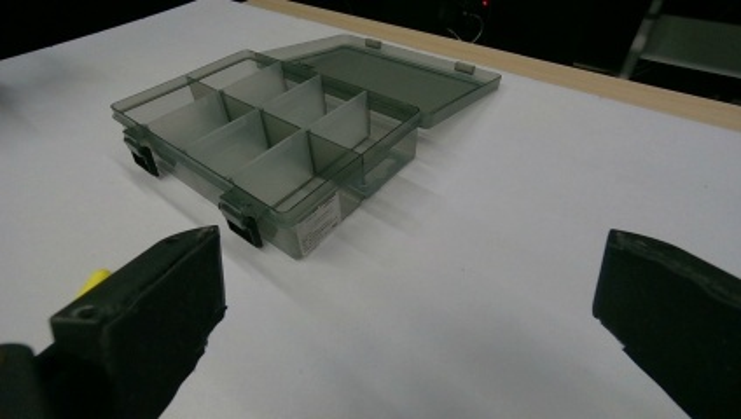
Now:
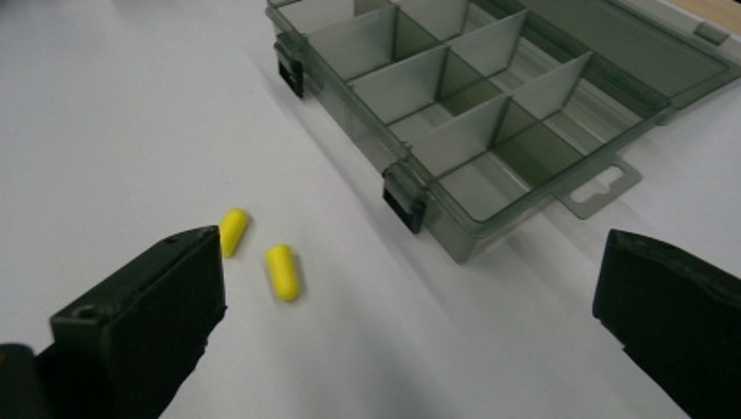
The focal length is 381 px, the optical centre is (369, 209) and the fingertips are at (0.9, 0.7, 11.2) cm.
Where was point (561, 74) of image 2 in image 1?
[349, 109]
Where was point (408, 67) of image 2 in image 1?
[232, 129]
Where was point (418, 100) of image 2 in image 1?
[252, 153]
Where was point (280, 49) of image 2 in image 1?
[129, 141]
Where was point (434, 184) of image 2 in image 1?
[254, 201]
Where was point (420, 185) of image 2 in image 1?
[243, 204]
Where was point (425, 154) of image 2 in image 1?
[247, 183]
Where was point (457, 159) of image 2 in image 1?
[287, 187]
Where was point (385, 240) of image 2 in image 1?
[236, 260]
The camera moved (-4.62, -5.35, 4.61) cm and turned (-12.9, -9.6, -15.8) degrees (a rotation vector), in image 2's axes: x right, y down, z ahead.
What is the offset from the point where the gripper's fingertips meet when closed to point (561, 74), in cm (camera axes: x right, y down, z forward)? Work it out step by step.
In image 1: (349, 109)
Lens distortion: small
Without the rotation = (349, 109) rotated by (12.9, 9.6, 15.8) degrees = (457, 16)
Shift in x = 457 - 561 = -104 px
Pixels from centre = 457 - 369 = 88 px
Depth = (focal length * move right - pixels from centre * move ahead) / shift = (381 * (-4.62) - 88 * 4.61) / (-104) = (-1760.22 - 405.68) / (-104) = -2165.9 / (-104) = 20.8 cm
Right of the camera = (x - centre x) * depth / focal length = (561 - 369) * 20.8 / 381 = 10.5 cm
Down from the camera = (y - centre y) * depth / focal length = (74 - 209) * 20.8 / 381 = -7.4 cm
From the fingertips = (right, down, depth) - fingertips = (10.5, -7.4, 20.8) - (0.9, 0.7, 11.2) = (9.6, -8.1, 9.6) cm
Between the fingers? no
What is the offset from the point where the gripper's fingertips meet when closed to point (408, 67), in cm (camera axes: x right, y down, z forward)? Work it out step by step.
In image 1: (232, 129)
Lens distortion: small
Without the rotation = (232, 129) rotated by (12.9, 9.6, 15.8) degrees = (331, 11)
Shift in x = 331 - 408 = -77 px
Pixels from centre = 331 - 369 = -38 px
Depth = (focal length * move right - pixels from centre * move ahead) / shift = (381 * (-4.62) - (-38) * 4.61) / (-77) = (-1760.22 - (-175.18)) / (-77) = -1585.04 / (-77) = 20.6 cm
Right of the camera = (x - centre x) * depth / focal length = (408 - 369) * 20.6 / 381 = 2.1 cm
Down from the camera = (y - centre y) * depth / focal length = (67 - 209) * 20.6 / 381 = -7.7 cm
From the fingertips = (right, down, depth) - fingertips = (2.1, -7.7, 20.6) - (0.9, 0.7, 11.2) = (1.2, -8.4, 9.4) cm
Between the fingers? no
